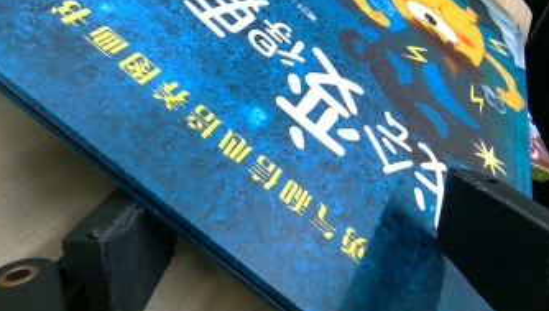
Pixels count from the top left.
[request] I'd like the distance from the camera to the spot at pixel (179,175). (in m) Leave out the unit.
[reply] 0.075
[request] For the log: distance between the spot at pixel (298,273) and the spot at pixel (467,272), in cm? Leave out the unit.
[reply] 4.2
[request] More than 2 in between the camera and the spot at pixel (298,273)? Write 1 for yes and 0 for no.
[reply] 1
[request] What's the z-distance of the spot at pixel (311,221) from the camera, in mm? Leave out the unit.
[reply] 84
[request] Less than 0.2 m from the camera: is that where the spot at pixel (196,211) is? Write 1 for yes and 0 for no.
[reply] 1
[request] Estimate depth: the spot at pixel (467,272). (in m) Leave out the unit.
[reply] 0.084
